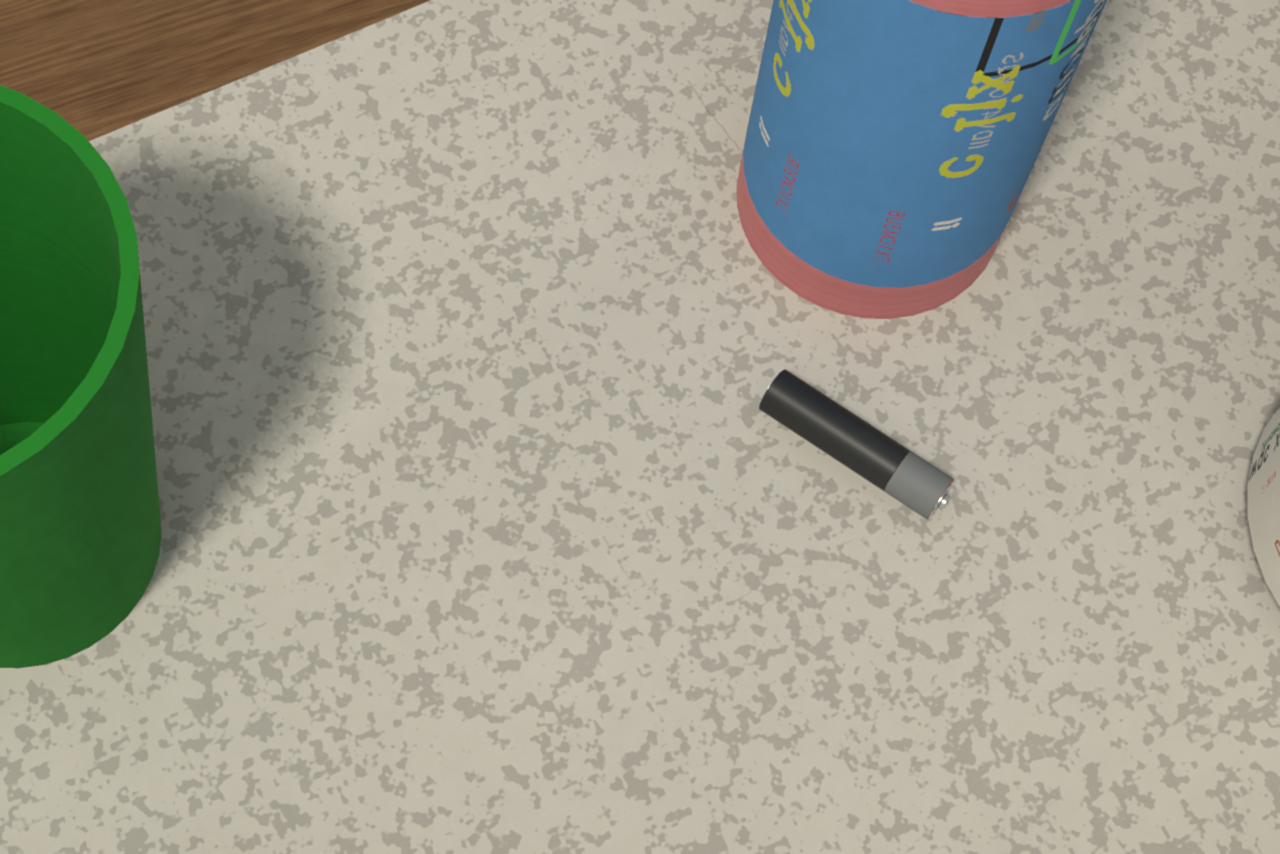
The depth at the spot at pixel column 615, row 463 is 46 cm.
The battery seen at column 856, row 444 lies at roughly 45 cm from the camera.
The depth of the spot at pixel column 779, row 131 is 44 cm.
From the look of it, the spot at pixel column 840, row 147 is 42 cm from the camera.
